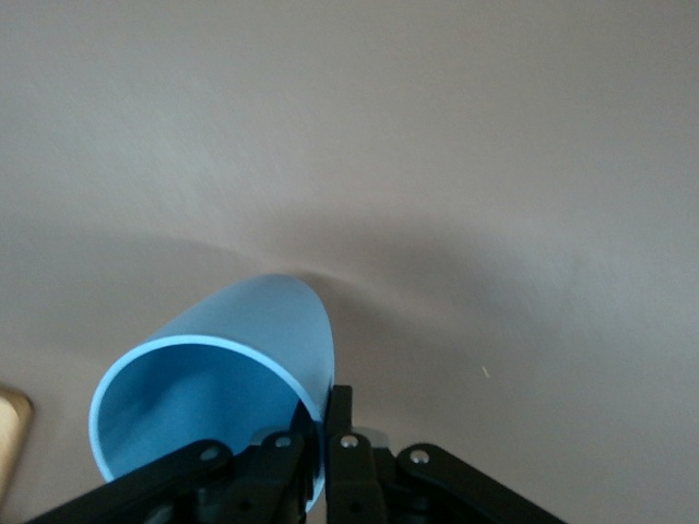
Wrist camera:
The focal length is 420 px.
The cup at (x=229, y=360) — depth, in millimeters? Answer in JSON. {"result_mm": 205}
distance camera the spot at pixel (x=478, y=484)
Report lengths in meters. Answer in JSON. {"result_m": 0.101}
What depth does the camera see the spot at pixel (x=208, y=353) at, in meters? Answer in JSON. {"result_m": 0.196}
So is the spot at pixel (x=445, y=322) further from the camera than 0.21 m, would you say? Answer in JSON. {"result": true}
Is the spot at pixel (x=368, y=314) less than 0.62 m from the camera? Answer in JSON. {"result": true}
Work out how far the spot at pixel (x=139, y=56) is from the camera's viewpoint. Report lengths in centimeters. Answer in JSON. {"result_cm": 24.6}
